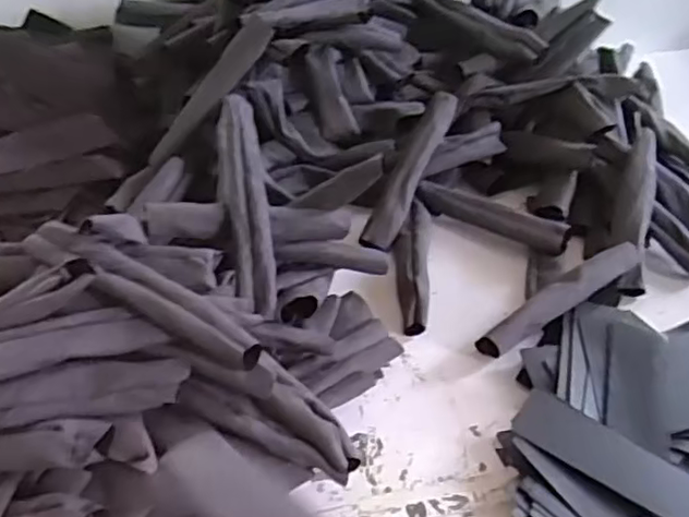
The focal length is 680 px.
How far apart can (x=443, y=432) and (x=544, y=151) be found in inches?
14.39

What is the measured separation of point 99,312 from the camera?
43.7 centimetres

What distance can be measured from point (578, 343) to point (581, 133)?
0.28m

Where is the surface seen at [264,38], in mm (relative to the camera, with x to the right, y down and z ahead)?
(-82, -223, 685)

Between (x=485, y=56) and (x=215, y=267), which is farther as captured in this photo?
(x=485, y=56)

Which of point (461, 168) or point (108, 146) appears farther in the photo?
point (461, 168)

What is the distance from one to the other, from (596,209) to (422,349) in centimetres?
26.8

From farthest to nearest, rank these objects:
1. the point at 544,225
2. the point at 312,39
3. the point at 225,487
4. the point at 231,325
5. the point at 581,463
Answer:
1. the point at 312,39
2. the point at 544,225
3. the point at 581,463
4. the point at 231,325
5. the point at 225,487

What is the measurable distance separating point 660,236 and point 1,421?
61.6cm

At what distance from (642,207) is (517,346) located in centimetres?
22.2

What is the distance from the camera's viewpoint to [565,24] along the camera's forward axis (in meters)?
0.81

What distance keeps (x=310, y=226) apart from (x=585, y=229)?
318 millimetres

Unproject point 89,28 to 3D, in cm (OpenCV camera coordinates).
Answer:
(-32.7, -29.5, 85.6)

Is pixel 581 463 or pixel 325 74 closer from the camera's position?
pixel 581 463

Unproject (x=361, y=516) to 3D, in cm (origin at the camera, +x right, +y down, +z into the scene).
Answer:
(1.2, 17.9, 47.1)

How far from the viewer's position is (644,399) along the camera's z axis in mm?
542

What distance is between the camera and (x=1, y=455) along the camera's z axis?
39.1 cm

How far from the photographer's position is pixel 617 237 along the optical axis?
2.266 ft

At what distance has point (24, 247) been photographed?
1.599ft

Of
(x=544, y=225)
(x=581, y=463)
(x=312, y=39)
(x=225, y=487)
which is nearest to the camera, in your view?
(x=225, y=487)

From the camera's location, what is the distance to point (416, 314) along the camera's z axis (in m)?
0.61

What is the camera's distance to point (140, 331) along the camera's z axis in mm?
442

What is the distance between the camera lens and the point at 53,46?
0.78m
